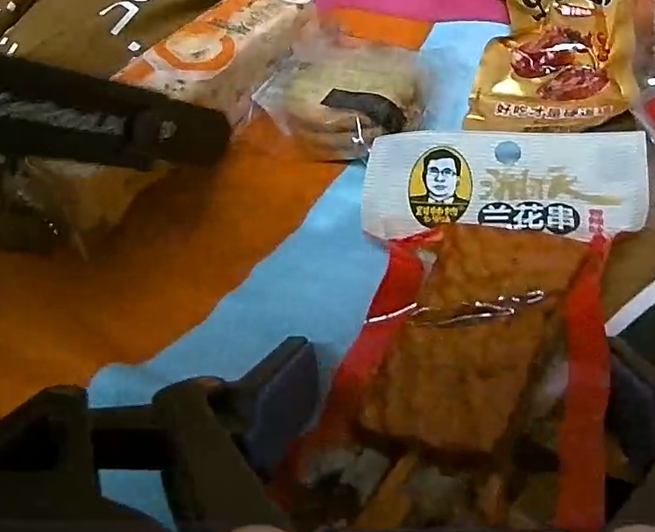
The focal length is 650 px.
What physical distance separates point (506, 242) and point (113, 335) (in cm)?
11.2

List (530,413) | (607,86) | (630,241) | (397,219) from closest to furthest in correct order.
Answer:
1. (530,413)
2. (630,241)
3. (397,219)
4. (607,86)

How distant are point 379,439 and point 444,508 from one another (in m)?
0.019

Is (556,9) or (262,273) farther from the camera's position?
(556,9)

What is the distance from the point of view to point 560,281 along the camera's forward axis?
0.145 metres

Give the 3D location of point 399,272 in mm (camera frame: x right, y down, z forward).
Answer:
(18, 2, 166)

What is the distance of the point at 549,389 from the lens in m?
0.124

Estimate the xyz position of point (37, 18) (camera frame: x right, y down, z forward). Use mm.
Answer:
(-149, -115, 283)

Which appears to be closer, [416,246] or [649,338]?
[649,338]

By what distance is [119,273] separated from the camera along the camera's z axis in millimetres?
198

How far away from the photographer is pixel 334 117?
204 millimetres

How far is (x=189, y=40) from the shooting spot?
0.216 meters

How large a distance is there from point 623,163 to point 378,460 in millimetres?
107

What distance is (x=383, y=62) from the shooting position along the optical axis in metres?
0.214

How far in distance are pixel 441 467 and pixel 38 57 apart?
0.240 metres

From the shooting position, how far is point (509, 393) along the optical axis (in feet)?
0.410

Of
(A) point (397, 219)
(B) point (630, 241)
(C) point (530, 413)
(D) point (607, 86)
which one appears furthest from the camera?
(D) point (607, 86)

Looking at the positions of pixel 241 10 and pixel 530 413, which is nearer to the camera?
pixel 530 413

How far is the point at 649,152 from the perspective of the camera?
0.169 m

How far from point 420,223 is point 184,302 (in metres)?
0.072

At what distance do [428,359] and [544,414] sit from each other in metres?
0.027

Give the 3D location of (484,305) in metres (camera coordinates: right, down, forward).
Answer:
(0.034, 0.009, 0.140)

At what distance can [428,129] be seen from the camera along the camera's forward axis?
0.224m
